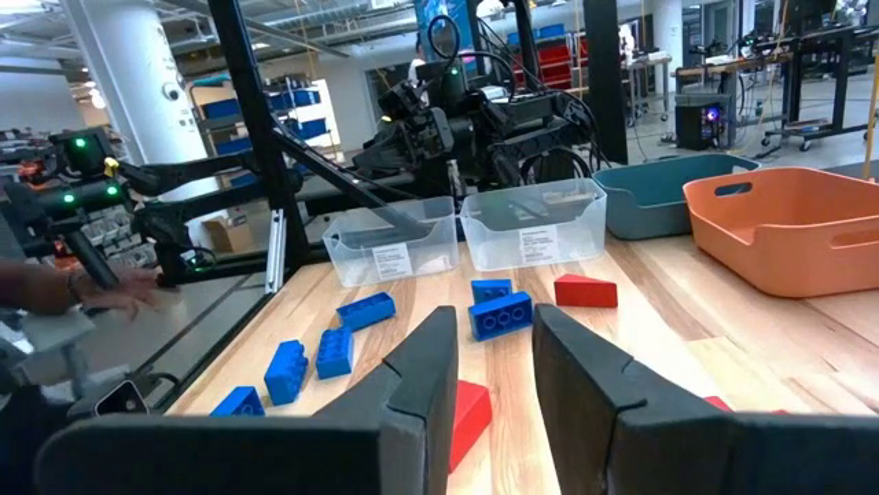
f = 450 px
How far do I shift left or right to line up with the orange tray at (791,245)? 11.6 in right
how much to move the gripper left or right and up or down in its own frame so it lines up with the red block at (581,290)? 5.1 in right, 6.0 in down
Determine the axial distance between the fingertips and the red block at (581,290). 13.3 in
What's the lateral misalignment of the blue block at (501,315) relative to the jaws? 1.7 in right
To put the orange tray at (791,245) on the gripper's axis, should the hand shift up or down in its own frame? down
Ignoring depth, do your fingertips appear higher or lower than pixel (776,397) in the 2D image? higher
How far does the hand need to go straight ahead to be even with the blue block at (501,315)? 12.2 in
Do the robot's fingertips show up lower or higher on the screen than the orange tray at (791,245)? lower
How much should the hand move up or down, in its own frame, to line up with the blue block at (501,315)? 6.5 in down
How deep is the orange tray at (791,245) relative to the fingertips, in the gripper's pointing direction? 11.0 in
